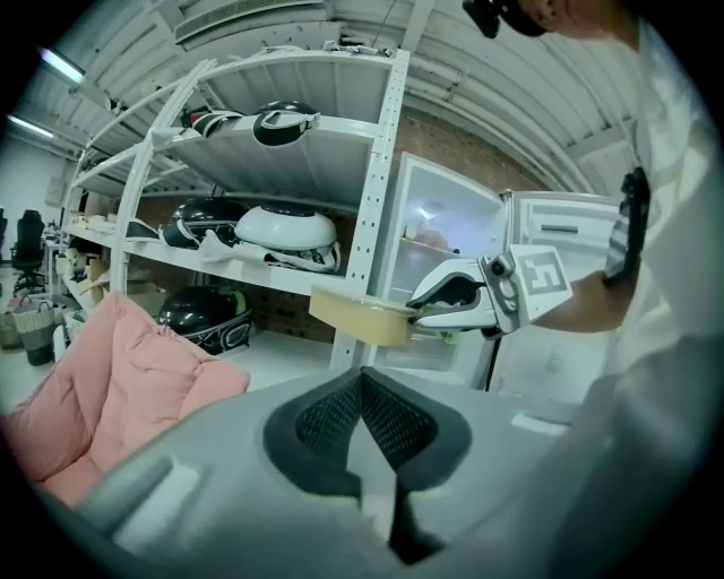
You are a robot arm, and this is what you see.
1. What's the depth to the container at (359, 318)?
18.7 centimeters
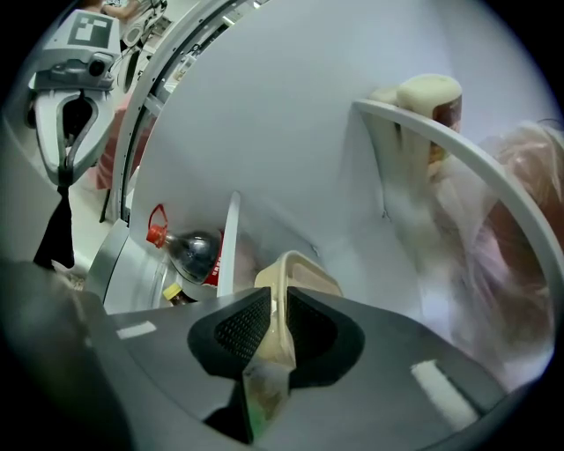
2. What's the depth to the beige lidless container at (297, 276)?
13.8 centimeters
